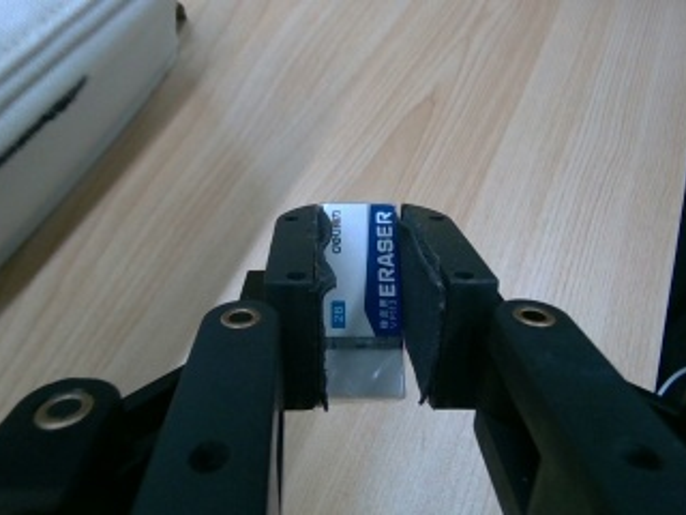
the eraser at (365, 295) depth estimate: 0.107 m
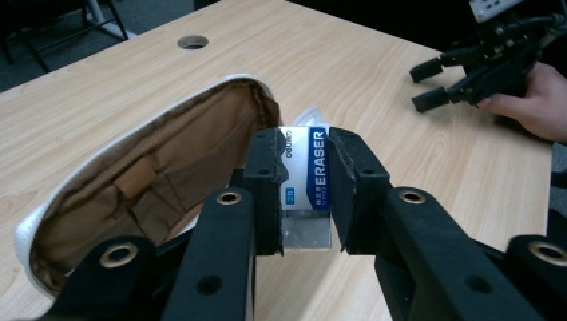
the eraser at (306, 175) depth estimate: 0.109 m
